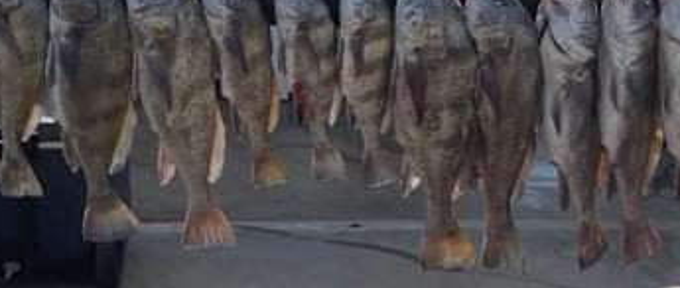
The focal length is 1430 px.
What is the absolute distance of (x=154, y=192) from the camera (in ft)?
21.4

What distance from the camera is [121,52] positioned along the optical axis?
3.74 metres

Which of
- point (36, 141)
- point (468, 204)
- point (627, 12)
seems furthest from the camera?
point (468, 204)

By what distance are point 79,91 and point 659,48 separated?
148 centimetres

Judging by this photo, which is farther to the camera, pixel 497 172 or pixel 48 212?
pixel 48 212

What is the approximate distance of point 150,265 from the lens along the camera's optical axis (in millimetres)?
5522

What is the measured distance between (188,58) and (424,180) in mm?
679

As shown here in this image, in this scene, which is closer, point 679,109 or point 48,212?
point 679,109

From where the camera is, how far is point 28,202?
5110 mm

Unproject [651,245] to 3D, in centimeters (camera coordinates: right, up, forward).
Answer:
(84, -27, 381)

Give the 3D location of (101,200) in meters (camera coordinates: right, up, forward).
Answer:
(-0.63, -0.15, 3.91)

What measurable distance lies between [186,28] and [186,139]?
297 mm

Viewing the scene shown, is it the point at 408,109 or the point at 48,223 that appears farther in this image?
the point at 48,223

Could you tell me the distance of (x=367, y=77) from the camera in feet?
12.0

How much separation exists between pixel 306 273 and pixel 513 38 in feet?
6.66

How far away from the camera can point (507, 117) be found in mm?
3692

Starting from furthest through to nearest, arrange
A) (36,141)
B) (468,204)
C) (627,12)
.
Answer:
(468,204) → (36,141) → (627,12)

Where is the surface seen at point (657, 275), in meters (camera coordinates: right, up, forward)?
(1.21, -0.50, 5.39)

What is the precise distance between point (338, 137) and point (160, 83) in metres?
3.99

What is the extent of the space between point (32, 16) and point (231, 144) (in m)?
3.79

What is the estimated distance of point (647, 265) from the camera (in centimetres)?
549

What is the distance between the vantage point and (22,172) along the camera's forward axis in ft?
12.8

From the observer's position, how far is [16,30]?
3728mm
